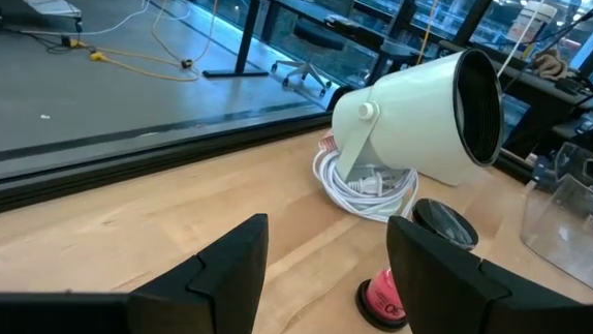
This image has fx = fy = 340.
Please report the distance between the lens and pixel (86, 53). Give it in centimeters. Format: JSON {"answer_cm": 248.4}
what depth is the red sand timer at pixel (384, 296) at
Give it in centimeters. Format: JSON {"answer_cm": 25.8}
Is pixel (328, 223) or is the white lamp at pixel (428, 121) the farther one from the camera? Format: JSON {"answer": "pixel (328, 223)"}
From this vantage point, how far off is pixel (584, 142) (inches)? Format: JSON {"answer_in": 22.9}
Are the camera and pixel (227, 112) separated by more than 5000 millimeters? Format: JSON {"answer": false}
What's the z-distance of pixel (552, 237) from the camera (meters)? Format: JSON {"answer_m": 0.423}
